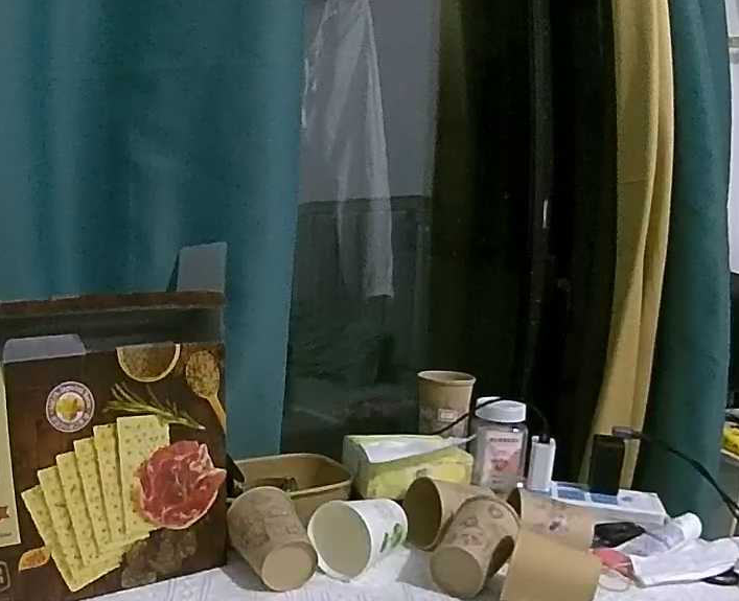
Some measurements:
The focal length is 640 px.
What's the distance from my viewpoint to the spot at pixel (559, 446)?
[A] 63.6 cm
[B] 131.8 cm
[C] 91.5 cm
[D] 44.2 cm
[B] 131.8 cm
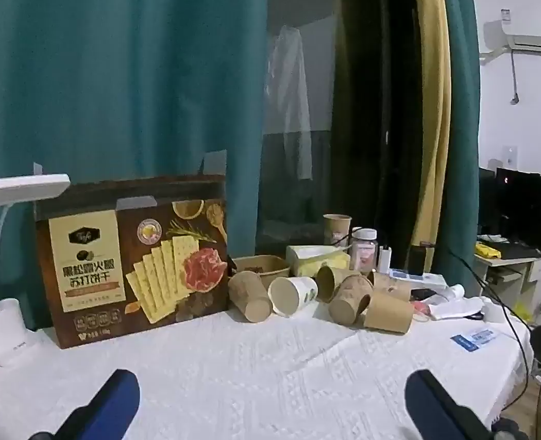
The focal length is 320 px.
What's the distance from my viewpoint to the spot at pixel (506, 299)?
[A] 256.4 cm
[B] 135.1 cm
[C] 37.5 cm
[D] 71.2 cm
[B] 135.1 cm
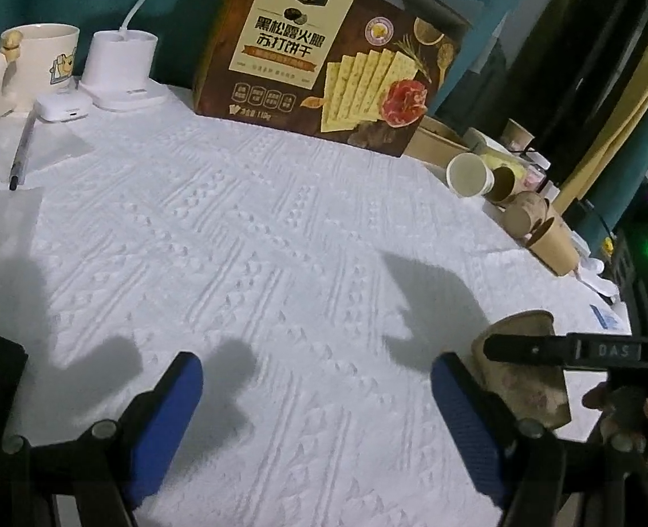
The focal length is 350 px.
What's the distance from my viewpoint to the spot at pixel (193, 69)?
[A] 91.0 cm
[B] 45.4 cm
[B] 45.4 cm
